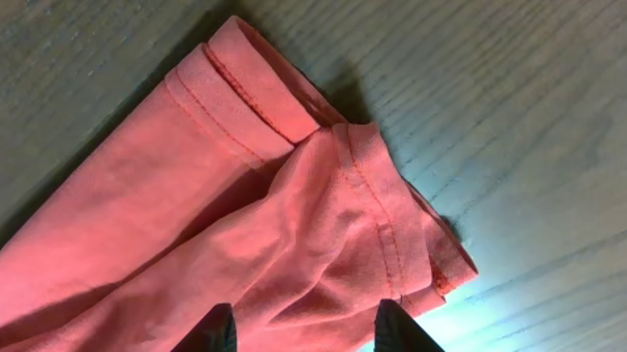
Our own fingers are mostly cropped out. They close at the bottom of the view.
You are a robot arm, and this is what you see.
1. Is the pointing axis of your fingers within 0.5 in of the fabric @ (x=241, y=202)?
No.
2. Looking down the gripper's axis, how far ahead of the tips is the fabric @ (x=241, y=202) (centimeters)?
Roughly 8.9 cm.
